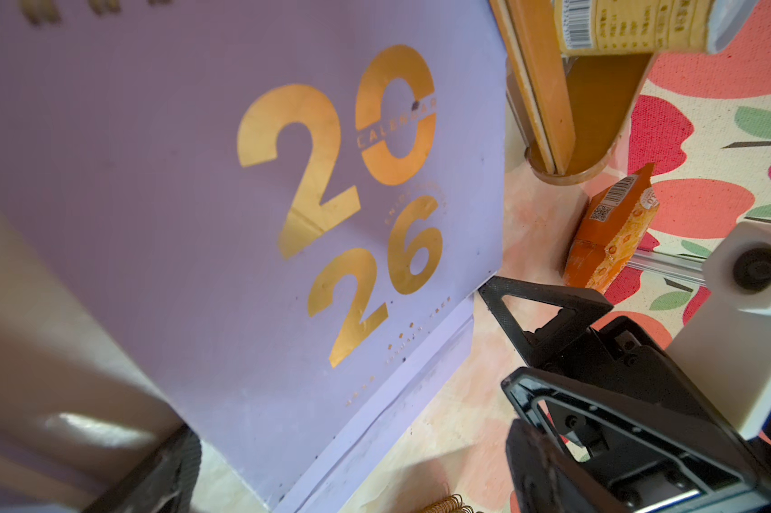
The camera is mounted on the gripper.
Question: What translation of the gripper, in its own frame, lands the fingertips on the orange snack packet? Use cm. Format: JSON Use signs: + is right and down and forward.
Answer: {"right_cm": 26.0, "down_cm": -0.3, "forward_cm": 21.5}

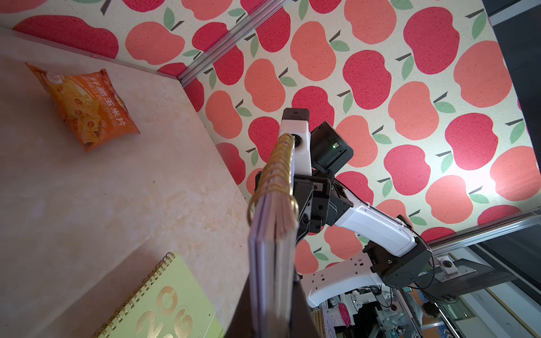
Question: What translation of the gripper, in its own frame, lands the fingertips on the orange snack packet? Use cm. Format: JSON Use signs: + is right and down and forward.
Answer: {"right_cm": -30.1, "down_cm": -2.5, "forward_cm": 26.8}

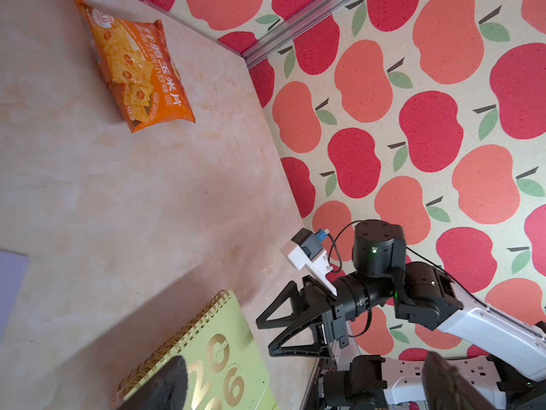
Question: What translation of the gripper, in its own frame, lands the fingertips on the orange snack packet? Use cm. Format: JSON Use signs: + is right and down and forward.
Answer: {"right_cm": -19.6, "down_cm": -12.1, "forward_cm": 28.2}

